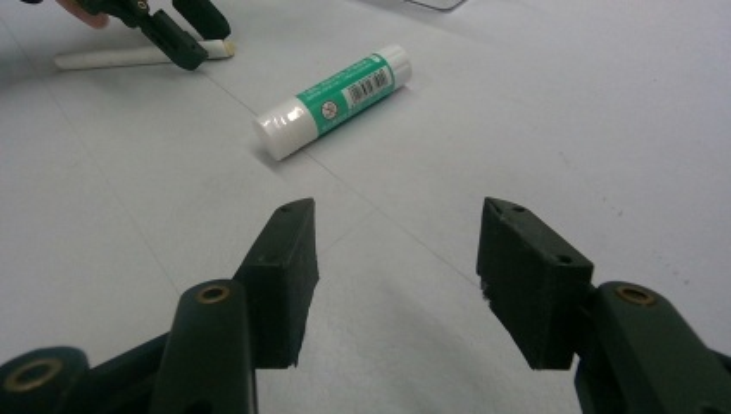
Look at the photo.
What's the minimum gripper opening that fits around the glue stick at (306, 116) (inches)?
0.9 inches
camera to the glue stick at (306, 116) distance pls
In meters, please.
0.196 meters
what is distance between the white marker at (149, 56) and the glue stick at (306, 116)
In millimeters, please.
175 millimeters
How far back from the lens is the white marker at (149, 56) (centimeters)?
28.5 centimeters
